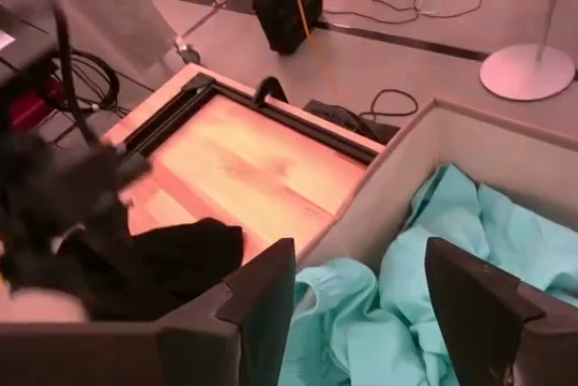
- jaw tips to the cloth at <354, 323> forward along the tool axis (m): 0.119
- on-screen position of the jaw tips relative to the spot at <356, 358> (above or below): above
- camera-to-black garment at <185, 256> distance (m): 0.501
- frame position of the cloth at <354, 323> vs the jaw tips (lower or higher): lower
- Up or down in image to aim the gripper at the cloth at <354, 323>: down
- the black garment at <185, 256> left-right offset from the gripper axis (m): left: 0.209
